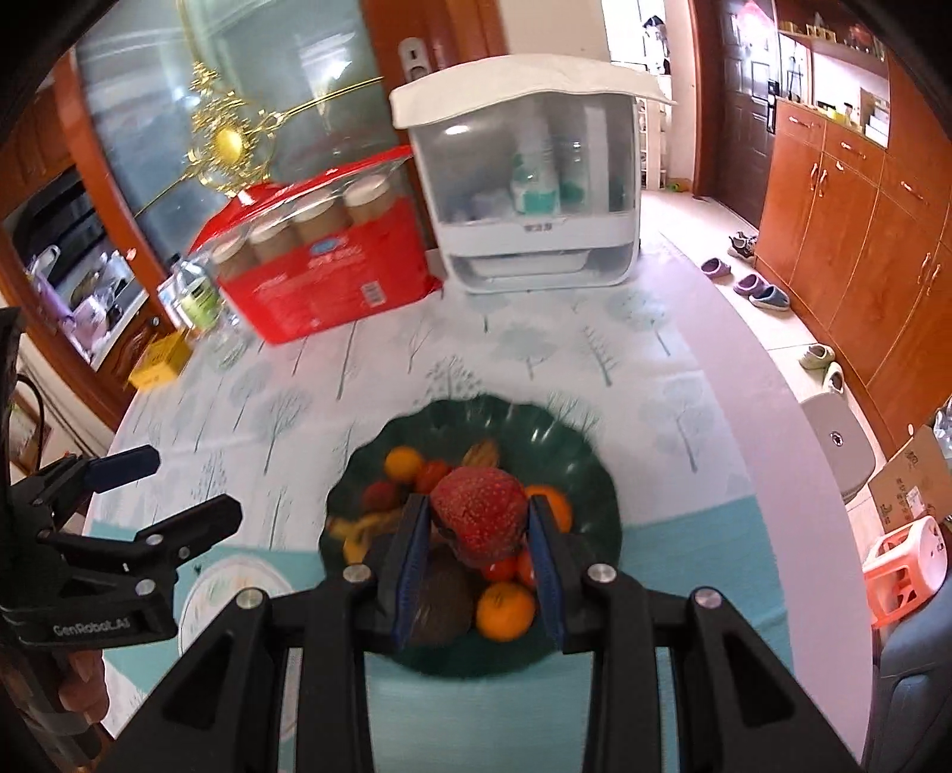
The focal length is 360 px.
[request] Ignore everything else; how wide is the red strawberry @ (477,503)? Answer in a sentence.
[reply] My estimate is 2.8cm.
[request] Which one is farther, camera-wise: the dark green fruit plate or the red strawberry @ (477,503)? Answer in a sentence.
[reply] It's the dark green fruit plate.
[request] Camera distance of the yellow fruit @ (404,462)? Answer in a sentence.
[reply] That's 30.1cm.
